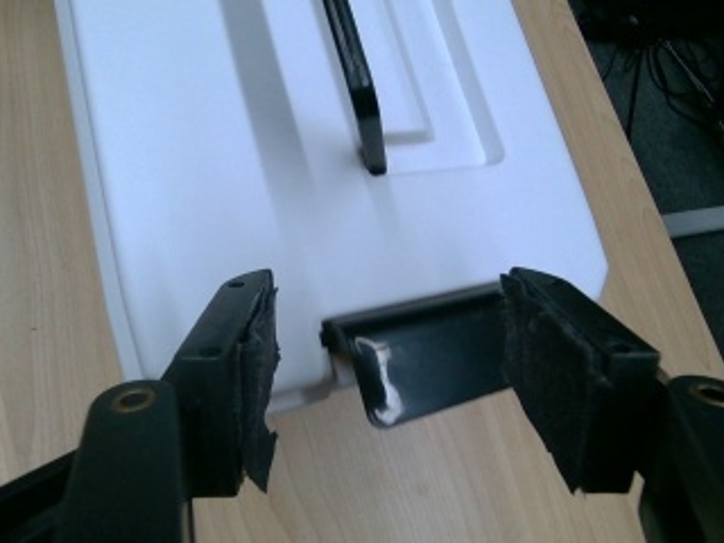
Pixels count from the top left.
How far apart are the surface at 419,320 and the surface at 302,437 in real space, point to point?

16.8 cm

Estimate the distance that separates the surface at 684,161 and the surface at 121,191.

170.1 cm

What's the distance from my viewpoint to the surface at 634,87?

147.2 cm

Find the depth of the surface at 419,320.

13.4 cm

What distance separates the surface at 121,191 from the camera?

14.4 cm

At what distance from the camera does the surface at 229,451 appear?

7.0 cm

